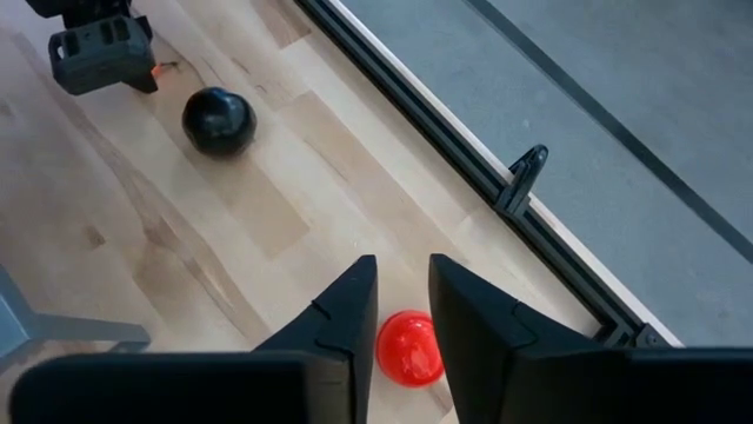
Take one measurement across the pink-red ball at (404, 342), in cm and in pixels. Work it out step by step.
True size ≈ 5.3 cm
Edges: (397, 313), (416, 388)
Apparent size = √((416 − 397)² + (388 − 313)²) = 77 px
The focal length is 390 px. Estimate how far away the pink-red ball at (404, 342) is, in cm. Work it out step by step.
Distance = focal length × true size / apparent size = 390 × 5.3 / 77 = 26.8 cm
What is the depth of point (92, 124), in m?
0.34
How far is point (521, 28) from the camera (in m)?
1.61
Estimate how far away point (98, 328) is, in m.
0.22
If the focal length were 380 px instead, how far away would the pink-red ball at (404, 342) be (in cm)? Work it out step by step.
Distance = focal length × true size / apparent size = 380 × 5.3 / 77 = 26.2 cm
